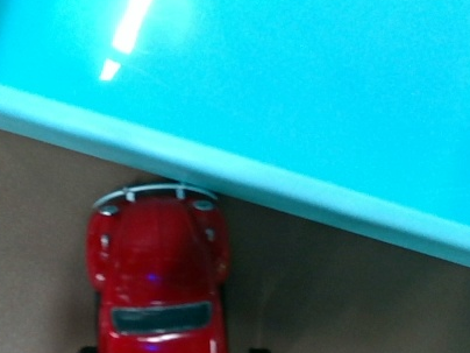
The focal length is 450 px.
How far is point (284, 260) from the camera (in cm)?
17.5
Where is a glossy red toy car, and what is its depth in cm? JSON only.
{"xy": [157, 247], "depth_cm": 14.1}
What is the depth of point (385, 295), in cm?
18.1
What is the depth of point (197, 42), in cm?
17.1
